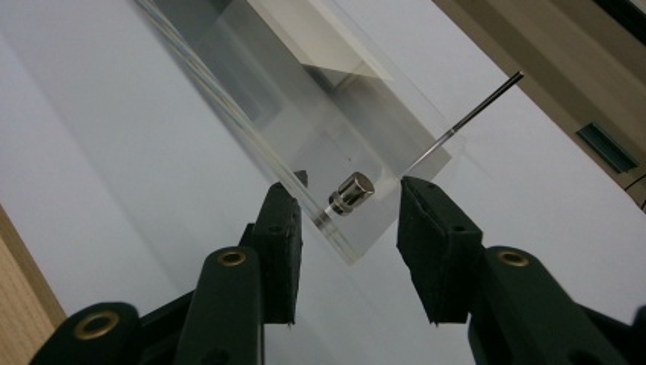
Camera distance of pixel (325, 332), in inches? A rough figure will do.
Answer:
6
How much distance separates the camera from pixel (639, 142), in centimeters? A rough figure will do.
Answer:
115
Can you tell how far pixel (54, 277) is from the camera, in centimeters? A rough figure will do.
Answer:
13
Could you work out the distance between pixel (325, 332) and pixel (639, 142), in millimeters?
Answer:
1506
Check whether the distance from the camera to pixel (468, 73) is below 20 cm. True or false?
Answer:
false
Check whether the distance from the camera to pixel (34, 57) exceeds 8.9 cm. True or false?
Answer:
true
